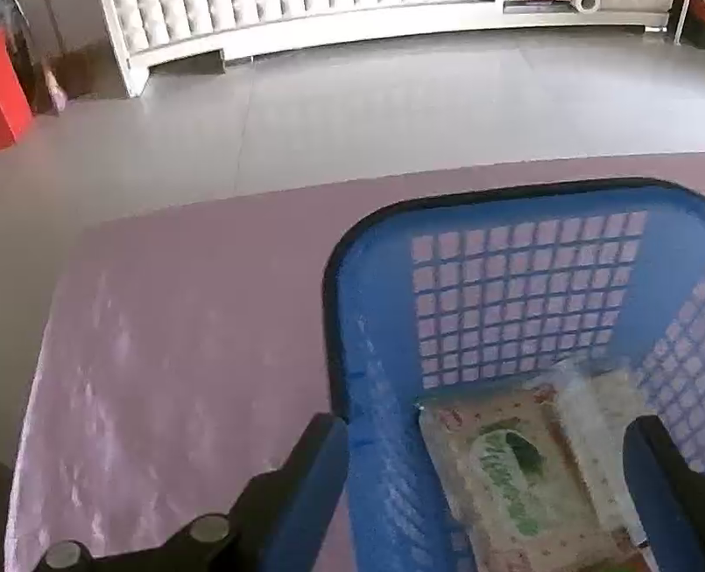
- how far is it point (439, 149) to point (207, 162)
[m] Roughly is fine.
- 0.54 m
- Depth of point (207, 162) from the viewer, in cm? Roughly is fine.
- 121 cm
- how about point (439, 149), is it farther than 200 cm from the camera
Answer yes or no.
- no
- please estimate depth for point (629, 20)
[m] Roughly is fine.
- 1.37 m
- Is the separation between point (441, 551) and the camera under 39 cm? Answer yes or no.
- yes
